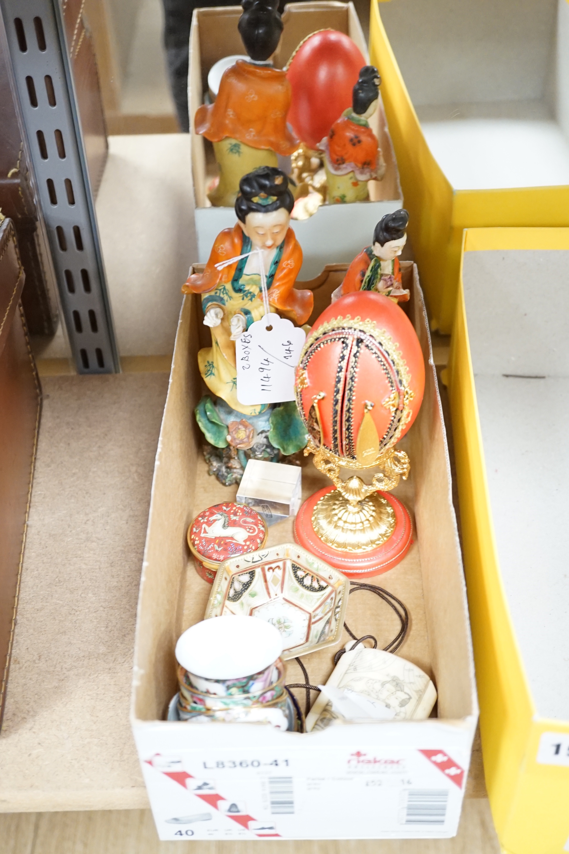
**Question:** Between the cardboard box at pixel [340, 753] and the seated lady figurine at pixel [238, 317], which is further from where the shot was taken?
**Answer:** The seated lady figurine.

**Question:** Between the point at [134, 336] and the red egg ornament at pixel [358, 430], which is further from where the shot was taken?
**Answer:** The point at [134, 336].

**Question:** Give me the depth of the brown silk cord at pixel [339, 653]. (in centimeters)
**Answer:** 76.5 cm.

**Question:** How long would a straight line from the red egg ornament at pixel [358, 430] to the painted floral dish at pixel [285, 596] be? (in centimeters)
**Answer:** 12.0 cm.

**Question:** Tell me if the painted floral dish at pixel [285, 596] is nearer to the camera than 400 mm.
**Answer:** Nope.

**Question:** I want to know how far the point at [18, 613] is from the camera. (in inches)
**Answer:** 31.4 in.

